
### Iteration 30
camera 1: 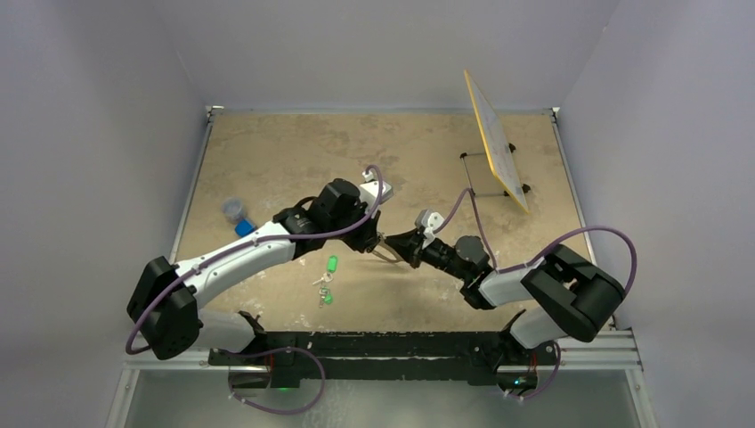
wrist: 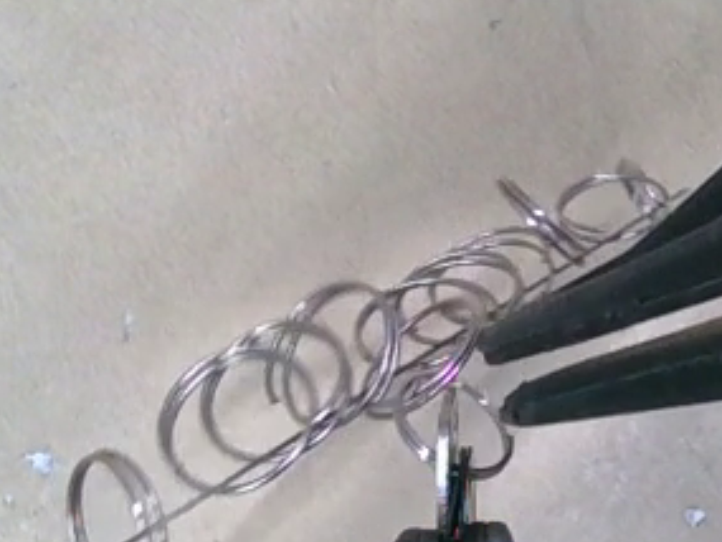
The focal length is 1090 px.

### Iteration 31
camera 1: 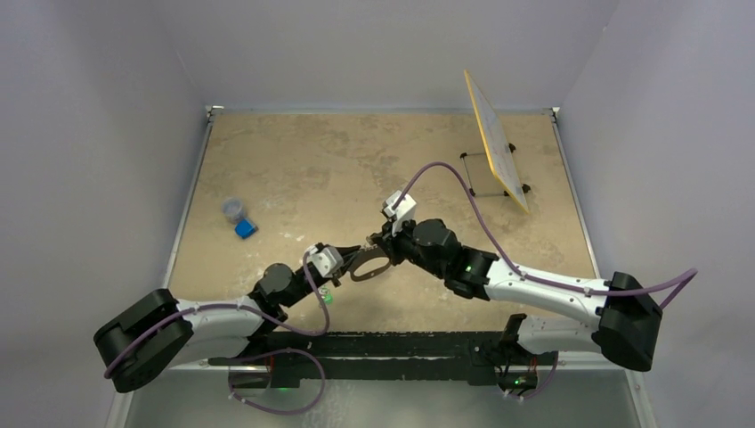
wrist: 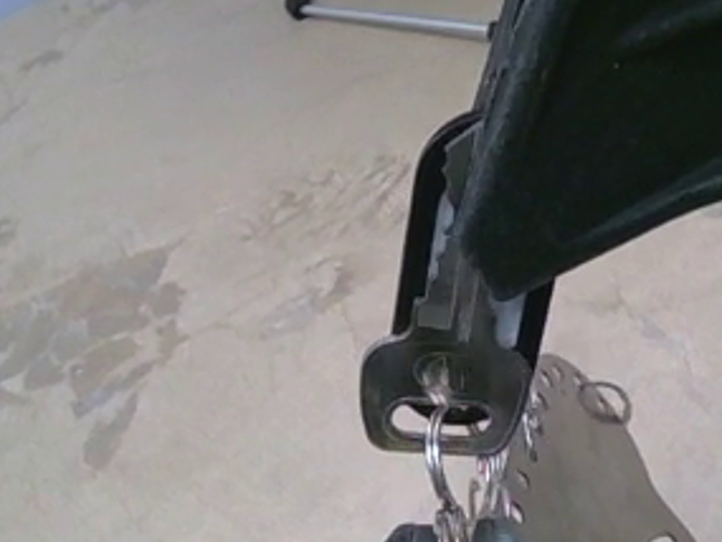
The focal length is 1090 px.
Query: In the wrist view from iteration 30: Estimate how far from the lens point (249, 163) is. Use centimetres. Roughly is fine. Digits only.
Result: 27
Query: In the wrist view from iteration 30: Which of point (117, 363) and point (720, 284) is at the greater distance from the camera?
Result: point (117, 363)
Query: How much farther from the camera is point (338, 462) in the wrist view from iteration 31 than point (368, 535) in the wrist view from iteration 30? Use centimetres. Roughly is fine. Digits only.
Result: 8
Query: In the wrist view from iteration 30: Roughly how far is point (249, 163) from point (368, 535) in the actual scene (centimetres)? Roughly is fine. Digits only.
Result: 10
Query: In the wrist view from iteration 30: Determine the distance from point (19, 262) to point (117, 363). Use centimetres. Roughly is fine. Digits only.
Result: 3
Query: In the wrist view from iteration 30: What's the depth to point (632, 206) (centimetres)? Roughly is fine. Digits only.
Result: 28
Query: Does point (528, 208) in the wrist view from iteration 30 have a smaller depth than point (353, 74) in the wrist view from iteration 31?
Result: Yes
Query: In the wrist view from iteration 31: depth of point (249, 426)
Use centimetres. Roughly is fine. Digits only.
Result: 37
